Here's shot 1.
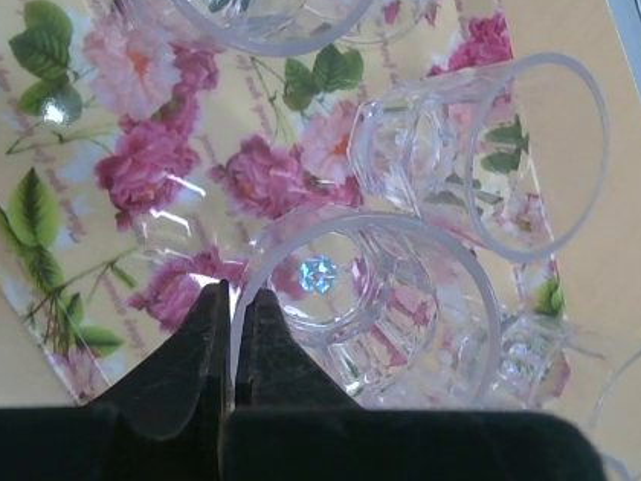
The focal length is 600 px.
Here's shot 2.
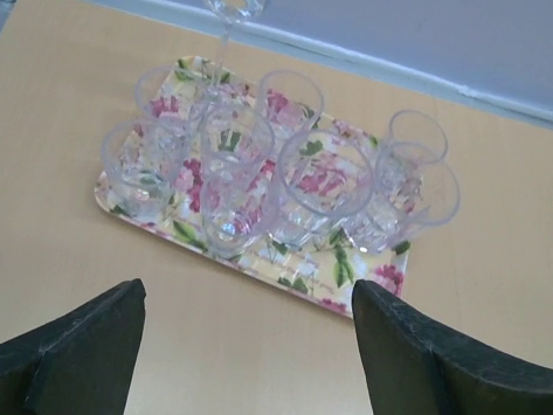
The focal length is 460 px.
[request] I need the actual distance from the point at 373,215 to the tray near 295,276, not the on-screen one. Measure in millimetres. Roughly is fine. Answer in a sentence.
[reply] It's about 111 millimeters.
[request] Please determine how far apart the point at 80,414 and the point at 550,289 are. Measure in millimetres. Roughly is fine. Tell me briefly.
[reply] Estimated: 536 millimeters.
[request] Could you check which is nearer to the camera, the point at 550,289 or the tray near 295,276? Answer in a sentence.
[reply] The tray near 295,276 is in front.
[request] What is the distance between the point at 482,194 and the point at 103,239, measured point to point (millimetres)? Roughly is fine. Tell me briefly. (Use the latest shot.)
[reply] Around 422 millimeters.
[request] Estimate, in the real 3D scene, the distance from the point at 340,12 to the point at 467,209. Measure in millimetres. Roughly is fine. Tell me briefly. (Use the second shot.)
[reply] Approximately 275 millimeters.
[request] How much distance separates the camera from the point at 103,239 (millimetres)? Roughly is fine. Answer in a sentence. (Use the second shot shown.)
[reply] The point at 103,239 sits about 392 millimeters away.
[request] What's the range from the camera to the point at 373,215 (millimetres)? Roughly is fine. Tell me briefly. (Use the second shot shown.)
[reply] Around 472 millimeters.
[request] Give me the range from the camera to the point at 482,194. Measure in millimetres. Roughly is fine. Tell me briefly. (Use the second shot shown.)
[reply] Approximately 543 millimeters.
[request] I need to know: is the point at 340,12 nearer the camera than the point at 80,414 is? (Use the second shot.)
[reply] No
